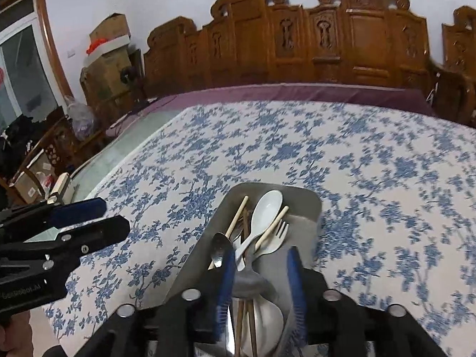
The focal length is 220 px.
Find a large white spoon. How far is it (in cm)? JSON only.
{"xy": [267, 209], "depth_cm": 27.3}
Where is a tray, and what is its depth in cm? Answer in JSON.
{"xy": [304, 214], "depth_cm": 28.9}
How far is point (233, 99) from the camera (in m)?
1.080
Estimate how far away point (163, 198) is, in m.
0.391
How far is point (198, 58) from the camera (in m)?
1.285
